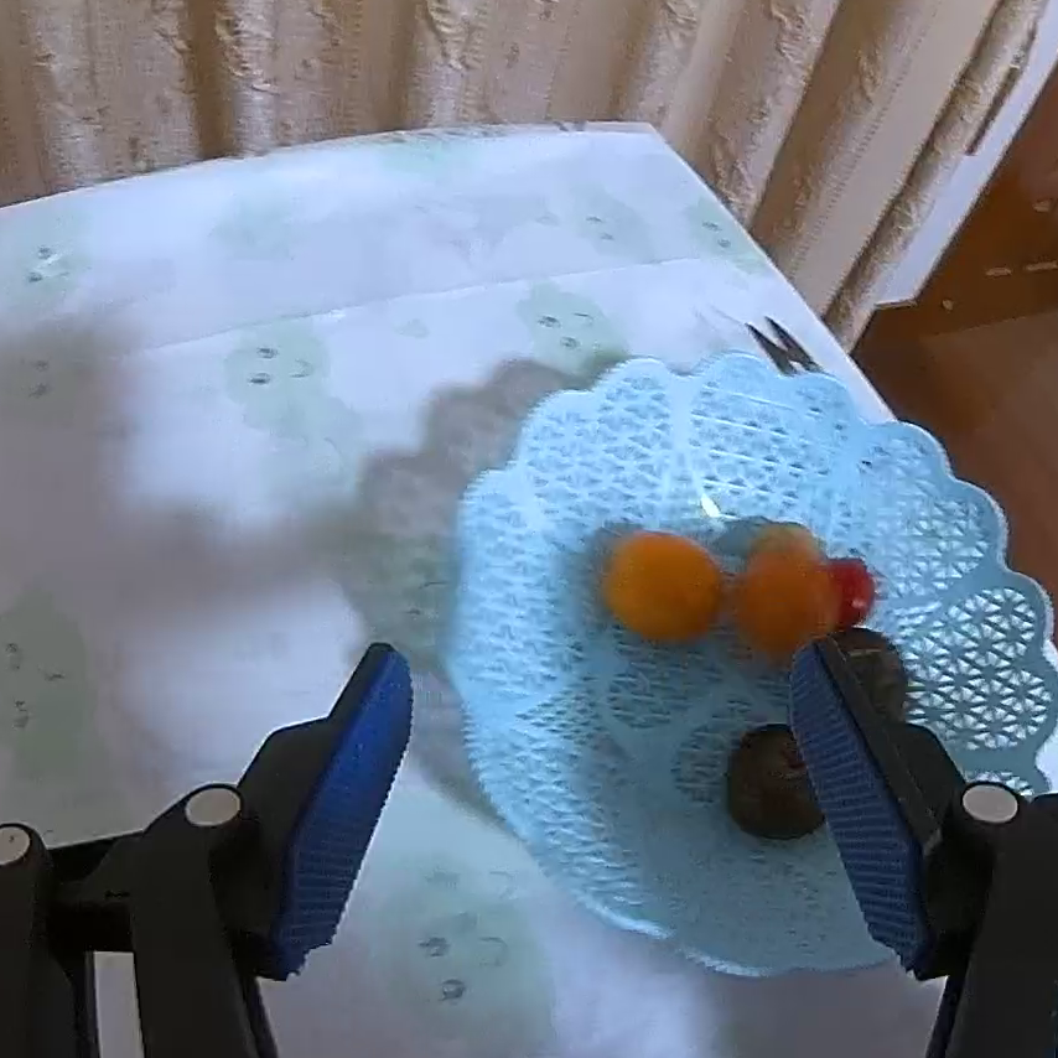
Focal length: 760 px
Input: So the gripper opens to 3 cm. Is the orange at pixel (659,582) too wide for it? Reply YES or NO.
Output: YES
Input: Which side of the image should the small red fruit at pixel (852,577) move toward to become horizontally centred?
Output: left
Input: The small red fruit at pixel (852,577) stays where it is. Does the orange at pixel (659,582) need to be moved left or right to reach it?
Output: right
